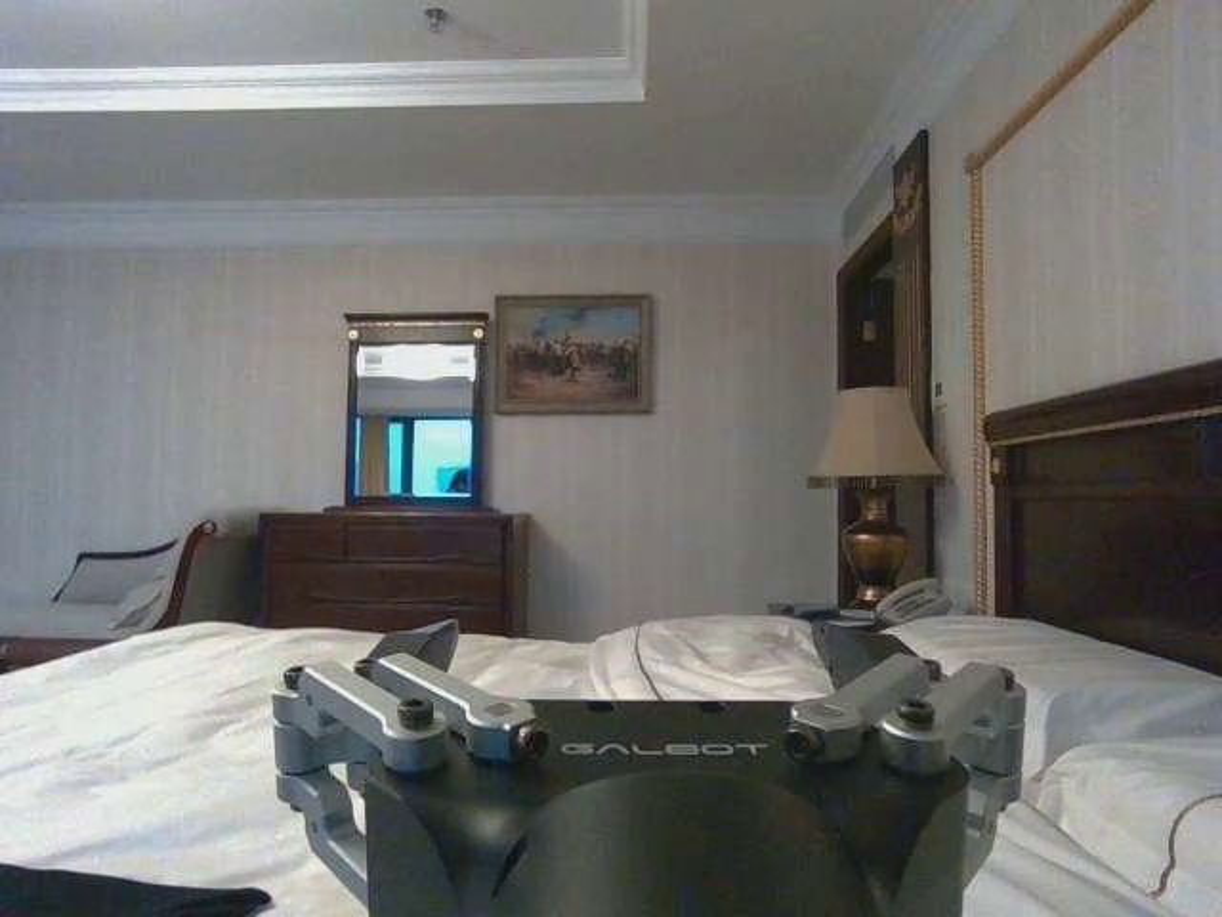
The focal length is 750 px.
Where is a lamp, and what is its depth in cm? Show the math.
Position in the image: (875, 447)
Edges: (841, 390), (904, 558)
Apparent size = sqrt((904 - 841)**2 + (558 - 390)**2) = 179 px
True size ~ 58.2 cm
Distance = focal length * true size / apparent size = 750 * 58.2 / 179 = 243.9 cm
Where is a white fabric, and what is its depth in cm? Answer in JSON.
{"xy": [1117, 797], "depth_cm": 77.4}
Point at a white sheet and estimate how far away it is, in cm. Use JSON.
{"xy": [138, 772], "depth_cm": 90.0}
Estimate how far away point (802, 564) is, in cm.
370.1
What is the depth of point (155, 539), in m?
3.83
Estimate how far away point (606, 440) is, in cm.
377.7
